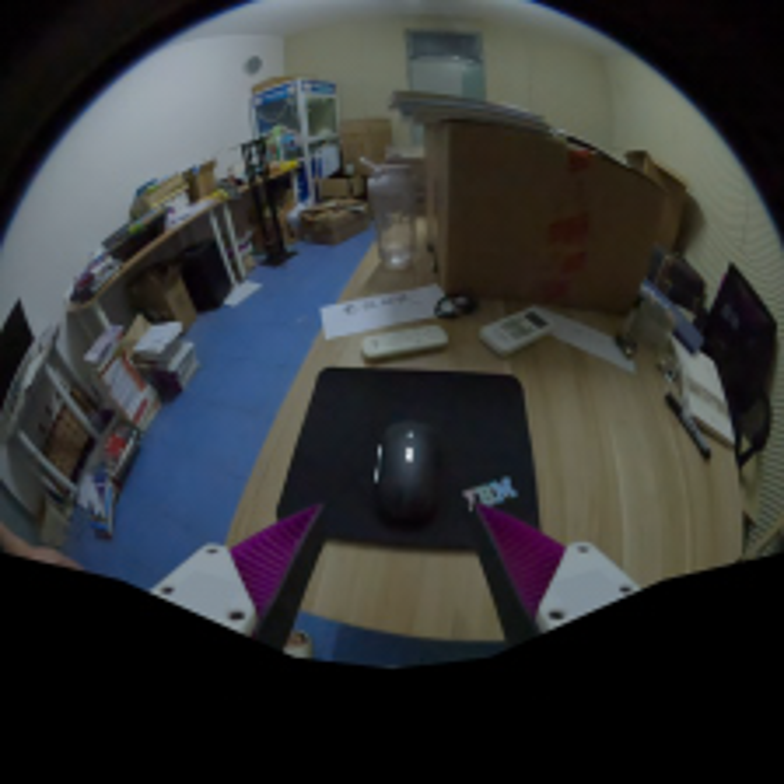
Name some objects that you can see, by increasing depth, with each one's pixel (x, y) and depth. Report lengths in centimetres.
1. black computer mouse: [407, 467], 26.7 cm
2. black mouse pad: [481, 421], 33.5 cm
3. large cardboard box: [526, 215], 36.9 cm
4. white remote control: [411, 341], 41.6 cm
5. white calculator: [519, 330], 42.0 cm
6. white paper sheet: [575, 334], 44.2 cm
7. clear glass jar: [390, 190], 44.8 cm
8. white paper sheet: [411, 306], 49.7 cm
9. white paper sheet: [159, 337], 122.8 cm
10. large cardboard box: [159, 292], 147.6 cm
11. large cardboard box: [358, 138], 228.6 cm
12. large cardboard box: [334, 222], 229.6 cm
13. large cardboard box: [351, 187], 263.0 cm

